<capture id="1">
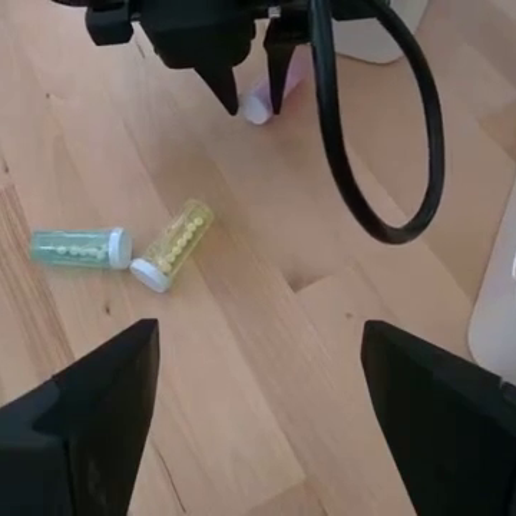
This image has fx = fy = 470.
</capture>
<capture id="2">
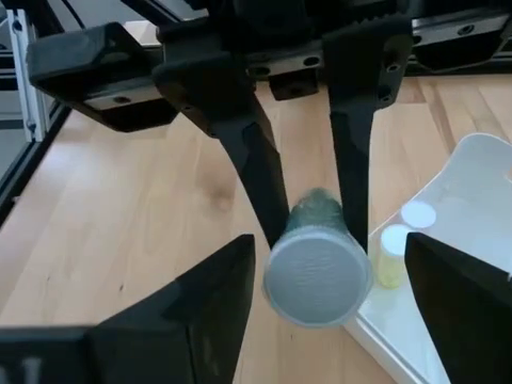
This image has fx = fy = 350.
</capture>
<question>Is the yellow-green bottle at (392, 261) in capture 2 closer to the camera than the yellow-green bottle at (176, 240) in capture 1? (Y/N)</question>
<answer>Y</answer>
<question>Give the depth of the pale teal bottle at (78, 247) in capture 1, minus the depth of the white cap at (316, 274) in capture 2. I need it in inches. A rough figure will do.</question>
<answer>8 inches</answer>
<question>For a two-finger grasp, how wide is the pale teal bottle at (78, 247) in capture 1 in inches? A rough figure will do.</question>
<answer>Roughly 1 inch</answer>
